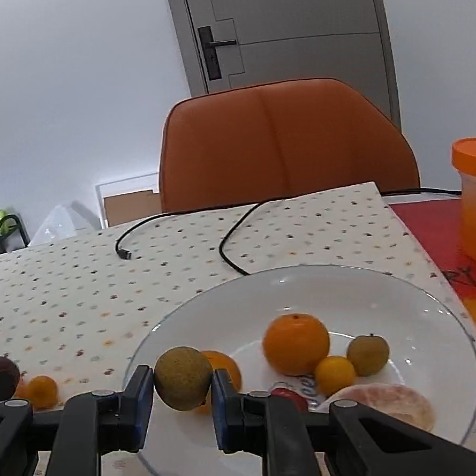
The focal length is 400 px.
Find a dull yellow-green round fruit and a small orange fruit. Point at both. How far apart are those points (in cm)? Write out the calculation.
Dull yellow-green round fruit: at (183, 372), depth ≈ 13.4 cm
Small orange fruit: at (296, 341), depth ≈ 23.4 cm
Difference in the image plane ≈ 6.8 cm
Depth difference = 23.4 − 13.4 = 10.0 cm
Distance = √(difference in the image plane² + depth difference²) = √(6.8² + 10.0²) = 12.1 cm
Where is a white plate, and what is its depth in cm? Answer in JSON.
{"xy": [433, 355], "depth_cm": 20.5}
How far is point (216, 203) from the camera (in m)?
0.620
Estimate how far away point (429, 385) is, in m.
0.194
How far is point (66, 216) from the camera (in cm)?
172.1
